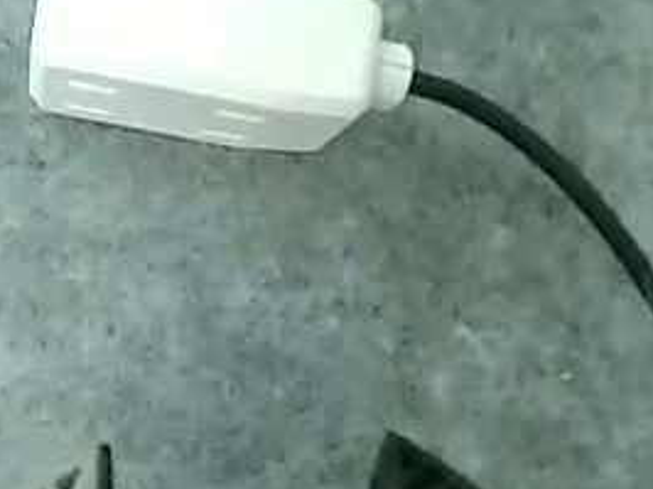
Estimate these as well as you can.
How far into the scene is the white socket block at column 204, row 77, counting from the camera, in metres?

I'd say 0.156 meters.

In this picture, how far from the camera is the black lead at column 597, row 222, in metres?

0.191 meters from the camera.

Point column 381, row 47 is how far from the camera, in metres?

Roughly 0.172 meters from the viewpoint.

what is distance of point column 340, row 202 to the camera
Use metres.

The depth is 0.185 meters.

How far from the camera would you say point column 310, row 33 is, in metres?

0.161 meters or so.

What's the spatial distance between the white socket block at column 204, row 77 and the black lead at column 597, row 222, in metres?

Looks like 0.074 meters.

